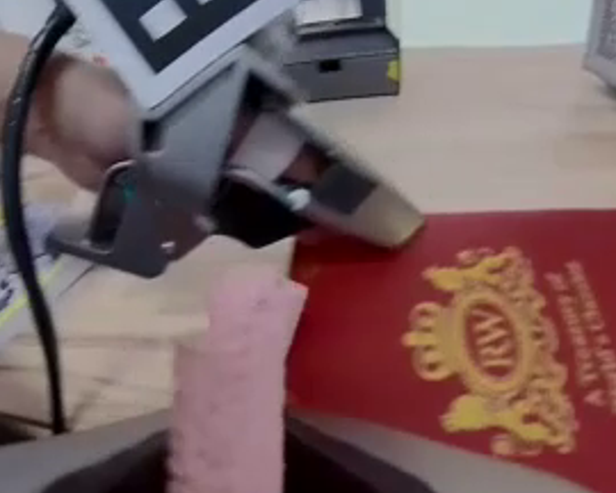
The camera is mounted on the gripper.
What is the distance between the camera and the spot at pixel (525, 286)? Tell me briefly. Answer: It's roughly 169 mm from the lens.
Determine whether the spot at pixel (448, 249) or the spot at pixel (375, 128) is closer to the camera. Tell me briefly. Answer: The spot at pixel (448, 249) sits closer.
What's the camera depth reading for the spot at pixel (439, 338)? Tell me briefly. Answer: Approximately 156 mm.
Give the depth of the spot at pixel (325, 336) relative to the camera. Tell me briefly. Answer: Around 162 mm.
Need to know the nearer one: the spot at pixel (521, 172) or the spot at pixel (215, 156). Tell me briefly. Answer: The spot at pixel (215, 156) is closer.
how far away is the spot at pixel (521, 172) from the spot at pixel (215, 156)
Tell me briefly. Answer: roughly 326 mm
